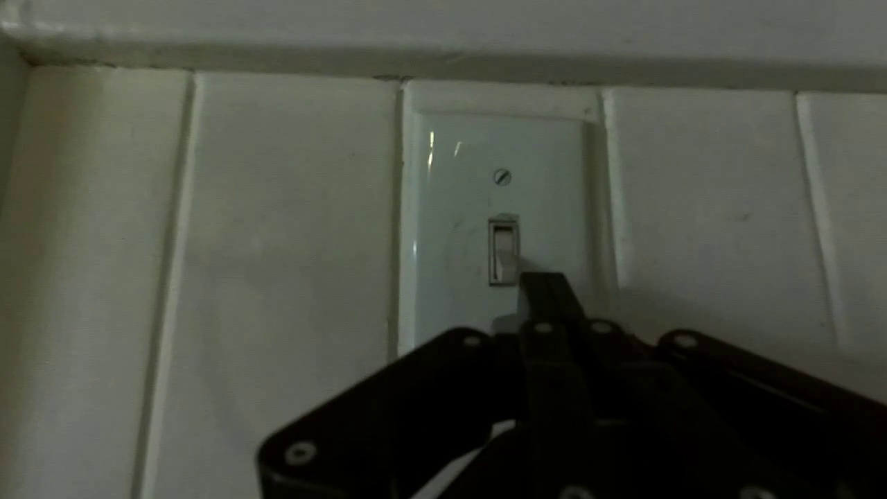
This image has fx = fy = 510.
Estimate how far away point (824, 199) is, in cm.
20.7
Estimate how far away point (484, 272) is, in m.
0.19
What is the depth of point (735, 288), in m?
0.20
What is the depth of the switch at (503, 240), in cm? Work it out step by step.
Real size ≈ 2.7 cm
Endpoints: (503, 214), (505, 286)
Size in pixels = √((505 - 503)² + (286 - 214)²) = 72 px
Distance from the camera = focal length · real size / size in pixels = 510 · 2.7 / 72 = 19.1 cm
